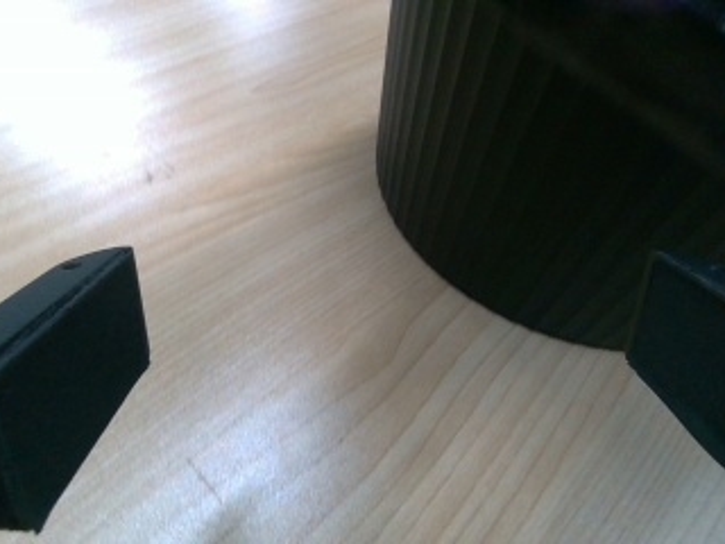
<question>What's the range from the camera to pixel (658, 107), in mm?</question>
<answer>117</answer>
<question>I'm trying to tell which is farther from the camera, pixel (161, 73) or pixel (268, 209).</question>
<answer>pixel (161, 73)</answer>
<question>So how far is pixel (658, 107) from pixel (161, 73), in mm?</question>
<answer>255</answer>
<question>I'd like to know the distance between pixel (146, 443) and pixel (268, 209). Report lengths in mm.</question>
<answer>110</answer>
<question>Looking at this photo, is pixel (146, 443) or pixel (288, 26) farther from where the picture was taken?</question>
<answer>pixel (288, 26)</answer>
